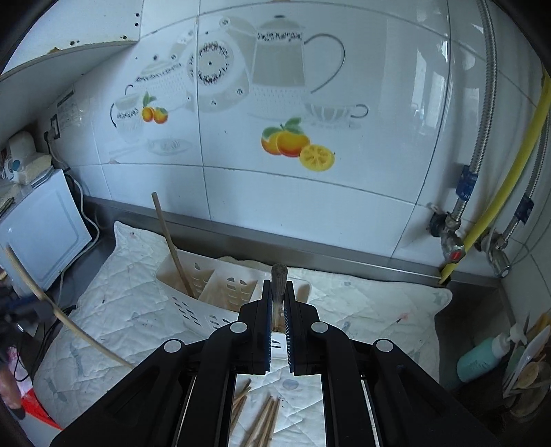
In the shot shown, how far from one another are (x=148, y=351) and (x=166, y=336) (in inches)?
1.84

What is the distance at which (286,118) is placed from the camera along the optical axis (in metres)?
0.24

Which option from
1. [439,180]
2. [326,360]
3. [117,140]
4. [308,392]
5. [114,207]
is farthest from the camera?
[114,207]

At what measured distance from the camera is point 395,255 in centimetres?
32.0

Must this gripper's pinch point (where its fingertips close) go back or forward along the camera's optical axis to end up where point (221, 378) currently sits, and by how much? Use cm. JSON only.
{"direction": "back", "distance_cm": 7.7}

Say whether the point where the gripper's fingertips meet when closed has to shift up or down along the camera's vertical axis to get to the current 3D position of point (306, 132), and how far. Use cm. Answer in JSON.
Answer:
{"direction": "up", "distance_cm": 16.5}

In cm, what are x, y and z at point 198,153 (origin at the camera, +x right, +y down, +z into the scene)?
(-12.1, -12.6, 30.2)

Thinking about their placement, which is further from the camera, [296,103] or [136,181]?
[136,181]

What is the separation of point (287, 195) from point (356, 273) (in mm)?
172

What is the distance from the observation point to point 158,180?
1.173 feet

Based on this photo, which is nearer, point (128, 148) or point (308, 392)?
point (308, 392)

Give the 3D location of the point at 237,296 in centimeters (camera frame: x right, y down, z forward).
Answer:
(-5.5, 9.2, 29.7)

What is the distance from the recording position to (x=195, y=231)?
37.7 cm

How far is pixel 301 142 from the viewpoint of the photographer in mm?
254

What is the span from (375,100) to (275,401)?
0.42 metres

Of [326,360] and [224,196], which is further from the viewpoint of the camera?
[224,196]

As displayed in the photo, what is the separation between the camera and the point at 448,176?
0.695 ft

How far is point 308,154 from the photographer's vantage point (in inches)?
10.34

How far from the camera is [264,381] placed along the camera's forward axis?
10.43 inches

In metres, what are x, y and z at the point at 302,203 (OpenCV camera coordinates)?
(0.042, -0.046, 0.311)

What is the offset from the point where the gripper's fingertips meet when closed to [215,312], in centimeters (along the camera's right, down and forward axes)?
(-6.8, 5.3, 9.4)

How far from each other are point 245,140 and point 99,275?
0.47 metres

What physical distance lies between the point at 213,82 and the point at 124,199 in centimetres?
37.2

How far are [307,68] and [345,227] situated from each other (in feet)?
0.77

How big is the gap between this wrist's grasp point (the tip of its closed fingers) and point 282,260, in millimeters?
229

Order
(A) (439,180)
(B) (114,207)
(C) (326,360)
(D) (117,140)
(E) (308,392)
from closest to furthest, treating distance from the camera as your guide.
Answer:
1. (C) (326,360)
2. (A) (439,180)
3. (E) (308,392)
4. (D) (117,140)
5. (B) (114,207)

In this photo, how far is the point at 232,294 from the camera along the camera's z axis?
297 mm
